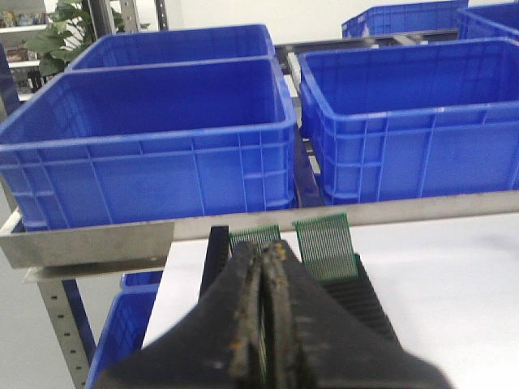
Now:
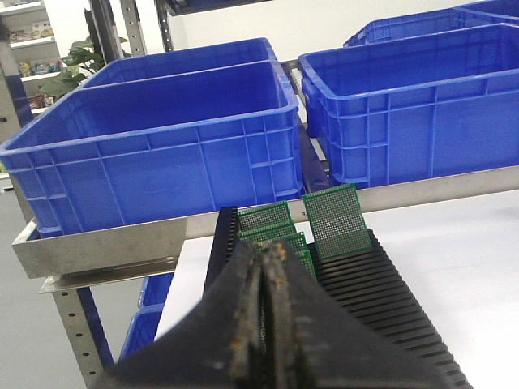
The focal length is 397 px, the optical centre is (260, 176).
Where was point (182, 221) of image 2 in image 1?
[171, 224]
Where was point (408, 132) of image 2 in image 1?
[402, 154]
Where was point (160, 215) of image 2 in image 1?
[148, 215]
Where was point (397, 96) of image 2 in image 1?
[396, 120]
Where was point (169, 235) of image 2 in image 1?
[156, 236]
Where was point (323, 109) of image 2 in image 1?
[320, 121]
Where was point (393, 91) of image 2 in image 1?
[392, 115]
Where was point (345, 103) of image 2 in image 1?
[343, 123]
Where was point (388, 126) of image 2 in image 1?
[383, 148]
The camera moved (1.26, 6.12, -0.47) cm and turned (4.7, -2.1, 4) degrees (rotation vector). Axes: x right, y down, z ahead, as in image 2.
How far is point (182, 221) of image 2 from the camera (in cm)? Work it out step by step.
Match in image 1: (171, 224)
Lens distortion: small
With the camera's turn undone = (171, 224) rotated by (-4.7, 2.1, -4) degrees = (190, 263)
Disparity in y = 263 − 221 = 42 px
Pixels from centre = 263 − 176 = 87 px
Depth = (focal length × move down − pixels from centre × move ahead) / disparity = (397 × 6.12 − 87 × (-0.47)) / 42 = (2429.64 − (-40.89)) / 42 = 2470.53 / 42 = 58.8 cm
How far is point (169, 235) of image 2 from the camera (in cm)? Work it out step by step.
Match in image 1: (156, 236)
Lens distortion: small
With the camera's turn undone = (156, 236) rotated by (-4.7, 2.1, -4) degrees = (175, 276)
Disparity in y = 276 − 235 = 41 px
Pixels from centre = 276 − 176 = 100 px
Depth = (focal length × move down − pixels from centre × move ahead) / disparity = (397 × 6.12 − 100 × (-0.47)) / 41 = (2429.64 − (-47)) / 41 = 2476.64 / 41 = 60.4 cm
